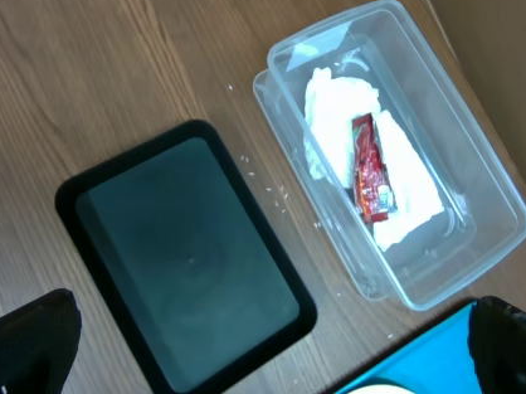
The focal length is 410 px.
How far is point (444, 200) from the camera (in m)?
0.546
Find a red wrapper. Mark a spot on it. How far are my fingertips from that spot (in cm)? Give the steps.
Where the fingertips would meet: pixel (272, 313), depth ~ 9.5 cm
Red wrapper: pixel (374, 199), depth ~ 49.8 cm
Forward = object depth - fingertip depth = 49.8 - 9.5 = 40.3 cm
Right of the fingertips ~ 12.0 cm
Down from the fingertips ~ 0.4 cm
Distance = sqrt(forward**2 + right**2 + down**2) = sqrt(40.3**2 + 12.0**2 + 0.4**2) = 42.1 cm
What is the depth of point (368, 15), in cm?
47.9
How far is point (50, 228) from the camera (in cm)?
44.3
